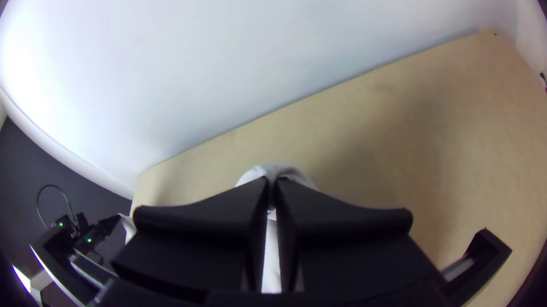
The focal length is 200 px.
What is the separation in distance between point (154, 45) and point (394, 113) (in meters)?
0.385

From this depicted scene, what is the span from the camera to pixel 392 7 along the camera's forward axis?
0.215 m

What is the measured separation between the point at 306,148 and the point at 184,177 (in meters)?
0.323

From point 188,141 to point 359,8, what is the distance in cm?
48.9

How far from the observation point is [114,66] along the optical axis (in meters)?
0.283

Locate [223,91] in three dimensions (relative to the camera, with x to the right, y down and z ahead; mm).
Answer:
(-93, -73, 362)

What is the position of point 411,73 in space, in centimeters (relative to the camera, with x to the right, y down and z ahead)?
(20.4, -8.4, 22.7)

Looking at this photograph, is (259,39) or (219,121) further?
(219,121)

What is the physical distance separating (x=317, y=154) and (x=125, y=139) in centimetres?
55.9

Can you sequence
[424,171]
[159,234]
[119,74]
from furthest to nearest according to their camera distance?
[119,74] → [424,171] → [159,234]

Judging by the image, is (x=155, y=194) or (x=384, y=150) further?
(x=155, y=194)

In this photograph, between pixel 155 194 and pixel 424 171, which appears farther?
pixel 155 194

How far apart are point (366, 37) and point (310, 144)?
19.7cm

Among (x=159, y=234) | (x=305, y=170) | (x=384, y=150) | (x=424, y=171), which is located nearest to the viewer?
(x=159, y=234)

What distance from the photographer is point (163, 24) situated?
24.3 cm

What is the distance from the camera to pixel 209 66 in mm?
316

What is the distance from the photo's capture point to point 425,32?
9.17 inches

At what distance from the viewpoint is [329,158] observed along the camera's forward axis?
9.82 inches

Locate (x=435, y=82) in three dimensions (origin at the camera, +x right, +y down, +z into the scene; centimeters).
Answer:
(22.5, -6.5, 19.5)

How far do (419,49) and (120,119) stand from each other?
2.301 feet

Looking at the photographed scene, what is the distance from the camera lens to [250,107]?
39.4 centimetres

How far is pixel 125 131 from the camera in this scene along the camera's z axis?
449mm

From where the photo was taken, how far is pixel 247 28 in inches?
10.34
